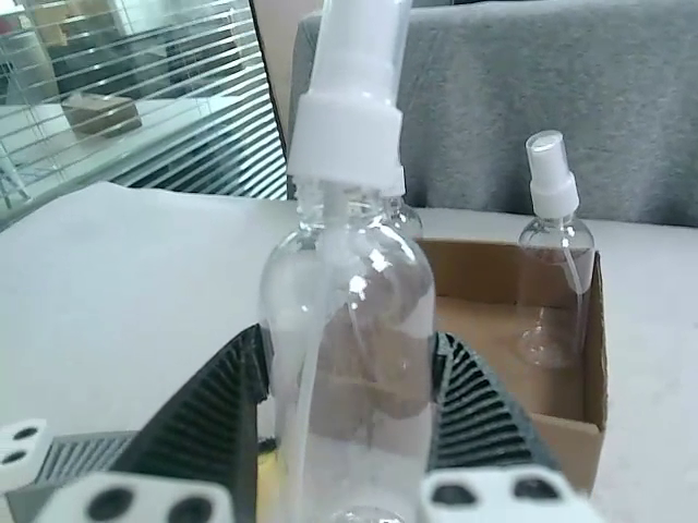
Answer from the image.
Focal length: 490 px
the spot at pixel (173, 338) vs the bottle at (349, 328), which is further away
[A] the bottle at (349, 328)
[B] the spot at pixel (173, 338)
B
Estimate how far from the lens the spot at pixel (654, 106) is.
[A] 0.691 meters
[B] 0.424 meters
B
Checking: how far is the spot at pixel (316, 245) from my camera right now?
[A] 0.059 meters
[B] 0.107 meters
B
the spot at pixel (461, 507) vs the spot at pixel (61, 375), which is further away
[A] the spot at pixel (461, 507)
[B] the spot at pixel (61, 375)
B
distance from the bottle at (349, 328) to the spot at pixel (173, 338)?
[A] 0.331 meters
[B] 0.750 meters
[C] 0.220 meters
[D] 0.498 meters
A
